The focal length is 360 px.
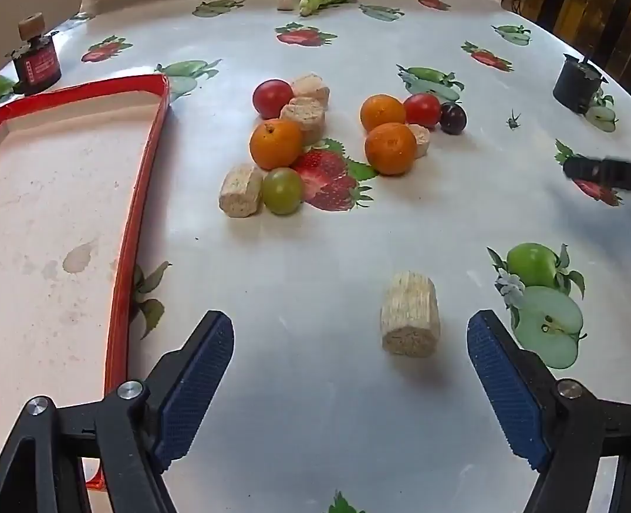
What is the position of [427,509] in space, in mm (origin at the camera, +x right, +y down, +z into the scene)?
(46, 116, 128)

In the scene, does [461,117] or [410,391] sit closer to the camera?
[410,391]

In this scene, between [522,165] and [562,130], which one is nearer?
[522,165]

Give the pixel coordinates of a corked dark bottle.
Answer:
(36, 60)

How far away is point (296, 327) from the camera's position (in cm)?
17.9

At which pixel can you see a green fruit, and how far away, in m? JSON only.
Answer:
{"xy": [283, 190], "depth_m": 0.208}

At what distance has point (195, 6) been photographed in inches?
18.22

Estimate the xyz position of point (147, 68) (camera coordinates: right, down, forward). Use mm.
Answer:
(-190, -197, 327)

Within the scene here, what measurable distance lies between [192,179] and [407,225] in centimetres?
14.6

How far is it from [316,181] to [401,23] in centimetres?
39.7

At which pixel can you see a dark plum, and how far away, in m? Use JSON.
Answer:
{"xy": [453, 118], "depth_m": 0.275}

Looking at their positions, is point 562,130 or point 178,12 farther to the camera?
point 178,12

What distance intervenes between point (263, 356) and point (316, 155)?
5.96 inches

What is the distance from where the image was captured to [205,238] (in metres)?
0.207

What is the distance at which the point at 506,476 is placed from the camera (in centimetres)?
13.5

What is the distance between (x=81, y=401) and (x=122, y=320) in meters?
0.051

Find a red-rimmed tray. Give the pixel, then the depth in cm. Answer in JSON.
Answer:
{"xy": [138, 195], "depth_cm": 18.9}

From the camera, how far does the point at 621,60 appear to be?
3.416 feet

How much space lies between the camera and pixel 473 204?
0.783ft

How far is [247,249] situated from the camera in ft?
0.671

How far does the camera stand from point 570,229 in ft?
0.761
